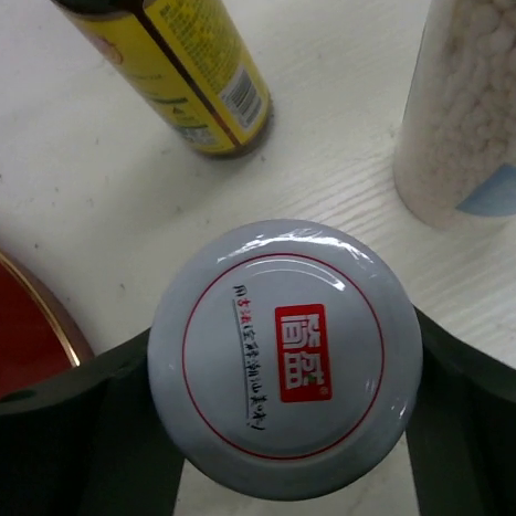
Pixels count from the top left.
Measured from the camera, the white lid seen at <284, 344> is 90 mm away.
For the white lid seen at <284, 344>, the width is 58 mm.
